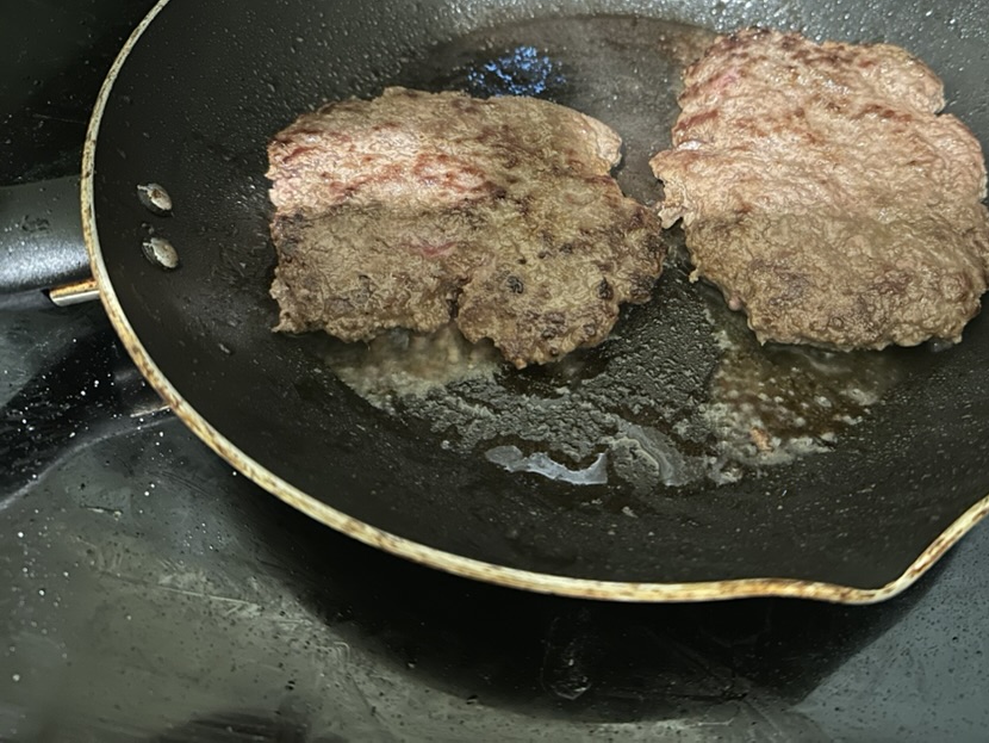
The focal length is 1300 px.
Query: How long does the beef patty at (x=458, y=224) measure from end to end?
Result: 12.0cm.
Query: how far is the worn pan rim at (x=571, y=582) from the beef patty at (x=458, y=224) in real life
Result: 12.7cm.
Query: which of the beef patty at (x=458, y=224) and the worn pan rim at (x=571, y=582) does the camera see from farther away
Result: The beef patty.
